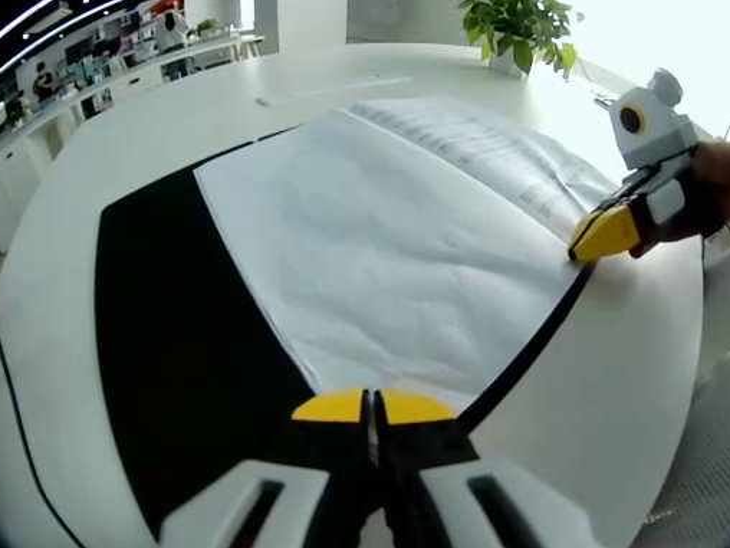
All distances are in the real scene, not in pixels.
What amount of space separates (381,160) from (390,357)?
0.566 ft

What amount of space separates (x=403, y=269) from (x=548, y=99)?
643mm

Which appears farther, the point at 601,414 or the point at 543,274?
the point at 543,274

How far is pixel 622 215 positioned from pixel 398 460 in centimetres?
18.3

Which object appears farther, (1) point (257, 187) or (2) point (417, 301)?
(1) point (257, 187)

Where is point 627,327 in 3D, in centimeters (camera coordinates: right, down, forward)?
(17.1, 3.9, 14.1)

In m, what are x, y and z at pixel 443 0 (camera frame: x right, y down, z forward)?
(0.691, -2.412, 1.803)

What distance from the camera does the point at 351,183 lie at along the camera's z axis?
22.3cm

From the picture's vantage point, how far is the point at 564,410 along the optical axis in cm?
11.5

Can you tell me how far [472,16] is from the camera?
1.945 feet

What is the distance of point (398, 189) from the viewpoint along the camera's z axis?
0.217 metres

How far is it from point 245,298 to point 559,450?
7.06 inches

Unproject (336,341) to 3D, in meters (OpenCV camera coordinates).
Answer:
(-0.013, 0.032, 0.141)

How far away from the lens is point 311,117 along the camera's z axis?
13.08 inches

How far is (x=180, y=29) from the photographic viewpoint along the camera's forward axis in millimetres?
2475

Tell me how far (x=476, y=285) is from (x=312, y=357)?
0.094 meters

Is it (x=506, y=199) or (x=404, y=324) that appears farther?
(x=506, y=199)

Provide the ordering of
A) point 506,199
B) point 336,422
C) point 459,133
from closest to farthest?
point 336,422, point 506,199, point 459,133

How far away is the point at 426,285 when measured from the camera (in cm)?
16.1

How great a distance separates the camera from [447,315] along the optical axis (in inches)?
5.84

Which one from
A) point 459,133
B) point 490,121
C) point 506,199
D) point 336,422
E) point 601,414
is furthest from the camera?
point 490,121

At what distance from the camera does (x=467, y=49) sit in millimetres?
1050

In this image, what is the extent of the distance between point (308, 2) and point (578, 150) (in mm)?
2767
